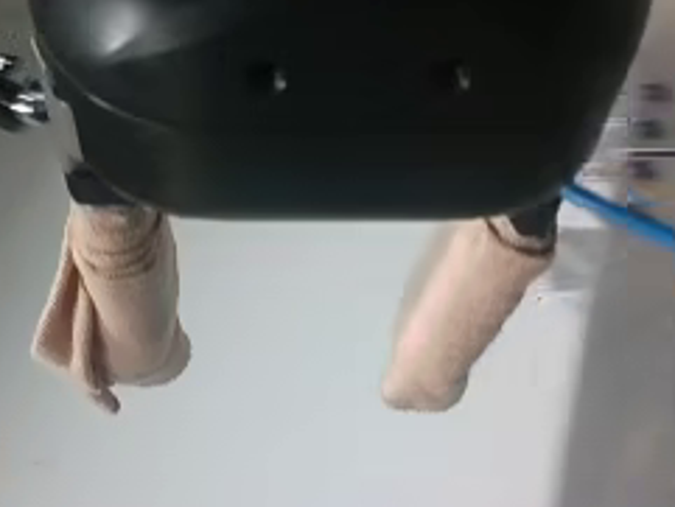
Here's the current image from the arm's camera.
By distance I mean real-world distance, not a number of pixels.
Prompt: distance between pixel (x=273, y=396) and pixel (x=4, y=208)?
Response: My estimate is 0.93 meters.

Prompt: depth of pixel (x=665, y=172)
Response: Depth: 0.44 meters.

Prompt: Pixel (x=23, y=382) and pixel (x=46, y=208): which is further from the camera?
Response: The more distant is pixel (x=46, y=208).

